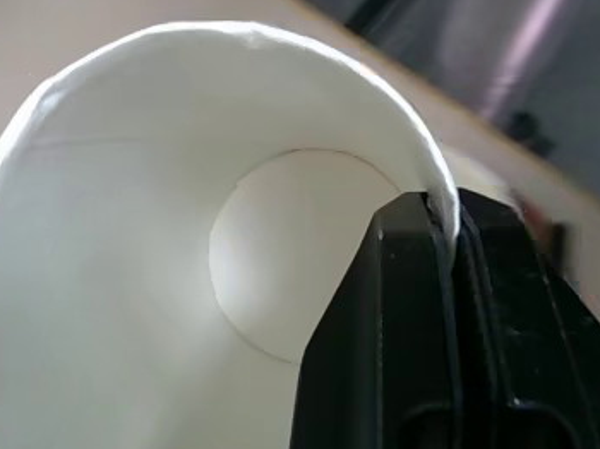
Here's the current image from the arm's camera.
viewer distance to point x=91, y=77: 8.4cm.
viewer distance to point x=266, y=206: 15.0cm.
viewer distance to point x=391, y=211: 8.1cm.
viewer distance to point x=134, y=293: 12.8cm.
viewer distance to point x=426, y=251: 7.4cm.
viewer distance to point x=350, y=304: 7.0cm.
